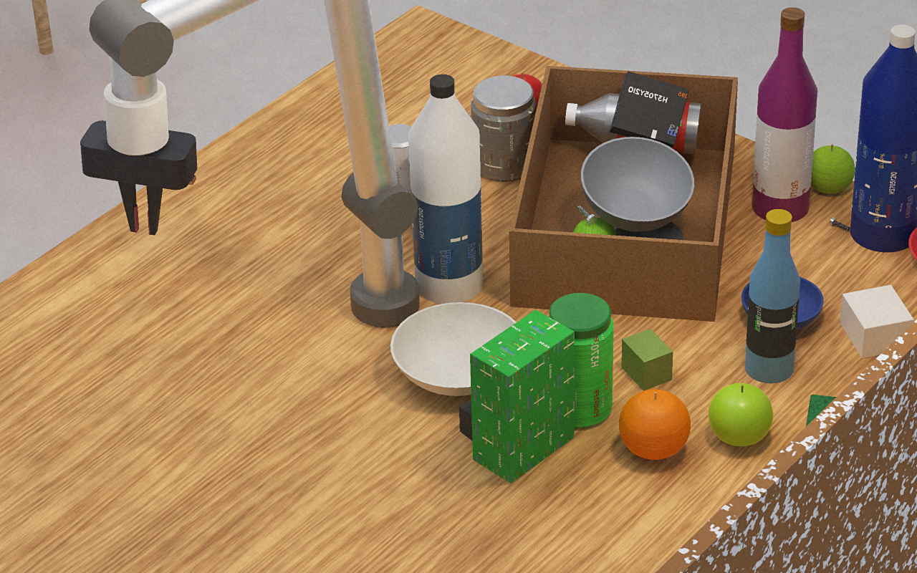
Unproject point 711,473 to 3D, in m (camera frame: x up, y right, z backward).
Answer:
(-0.220, 0.296, -2.976)

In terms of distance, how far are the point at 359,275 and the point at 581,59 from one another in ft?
6.09

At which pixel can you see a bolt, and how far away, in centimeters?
(589, 217), 325.0 centimeters

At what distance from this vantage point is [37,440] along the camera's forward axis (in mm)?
3054

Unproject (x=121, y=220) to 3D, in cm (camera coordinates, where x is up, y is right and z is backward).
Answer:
(8.8, -45.2, -340.2)

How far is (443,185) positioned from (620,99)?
0.36 metres

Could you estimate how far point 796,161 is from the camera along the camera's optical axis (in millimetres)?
3301

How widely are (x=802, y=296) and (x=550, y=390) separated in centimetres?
43.5

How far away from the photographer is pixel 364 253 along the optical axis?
10.400 feet

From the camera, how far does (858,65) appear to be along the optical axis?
496.3 centimetres

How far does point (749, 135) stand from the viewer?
4.78 metres

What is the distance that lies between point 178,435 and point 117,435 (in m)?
0.07

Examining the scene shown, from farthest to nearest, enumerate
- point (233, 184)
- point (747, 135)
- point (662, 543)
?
point (747, 135) > point (233, 184) > point (662, 543)

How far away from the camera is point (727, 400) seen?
9.769ft

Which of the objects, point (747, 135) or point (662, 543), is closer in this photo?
point (662, 543)

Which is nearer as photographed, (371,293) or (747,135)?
(371,293)

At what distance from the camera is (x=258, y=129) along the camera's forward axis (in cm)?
356.6

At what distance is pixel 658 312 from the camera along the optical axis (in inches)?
126.15

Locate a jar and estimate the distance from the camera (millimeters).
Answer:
(589,354), 2971 millimeters
